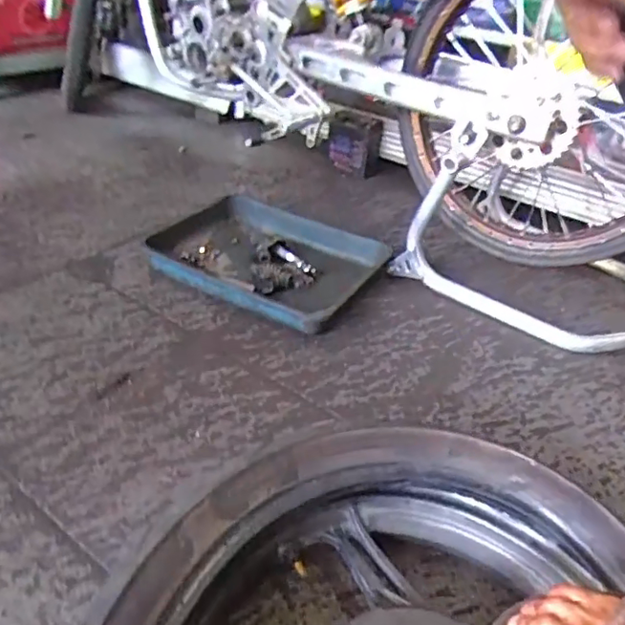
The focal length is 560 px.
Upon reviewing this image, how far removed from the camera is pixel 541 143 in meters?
0.798

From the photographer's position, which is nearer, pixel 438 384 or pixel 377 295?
pixel 438 384

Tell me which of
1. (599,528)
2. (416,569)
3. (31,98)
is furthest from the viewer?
(31,98)

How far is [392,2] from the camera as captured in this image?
1128 millimetres

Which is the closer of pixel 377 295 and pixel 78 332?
pixel 78 332

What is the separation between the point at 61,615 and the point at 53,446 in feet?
0.635

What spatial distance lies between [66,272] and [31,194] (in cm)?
37.9

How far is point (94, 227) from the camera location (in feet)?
3.442

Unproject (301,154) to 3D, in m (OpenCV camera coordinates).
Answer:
(-0.027, -0.385, 1.371)

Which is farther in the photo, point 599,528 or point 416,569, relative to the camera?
point 416,569

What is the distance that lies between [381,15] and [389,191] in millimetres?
354

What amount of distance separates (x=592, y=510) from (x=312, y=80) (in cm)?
83.1

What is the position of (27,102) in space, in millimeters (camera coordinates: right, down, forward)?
(-790, -581, 1560)

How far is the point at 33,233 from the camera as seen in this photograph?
3.169 ft

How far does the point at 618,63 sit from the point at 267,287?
23.48 inches

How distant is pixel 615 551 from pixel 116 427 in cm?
51.6

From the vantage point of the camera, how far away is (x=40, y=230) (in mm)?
978

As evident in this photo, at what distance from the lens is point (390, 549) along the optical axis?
0.555 m

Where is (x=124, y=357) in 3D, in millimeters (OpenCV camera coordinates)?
(-250, 60, 750)

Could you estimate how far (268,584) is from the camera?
1.665 ft

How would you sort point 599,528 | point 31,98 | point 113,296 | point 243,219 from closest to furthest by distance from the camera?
1. point 599,528
2. point 113,296
3. point 243,219
4. point 31,98

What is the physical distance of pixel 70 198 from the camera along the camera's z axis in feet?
3.965

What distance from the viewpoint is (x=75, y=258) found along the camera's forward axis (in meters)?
0.938
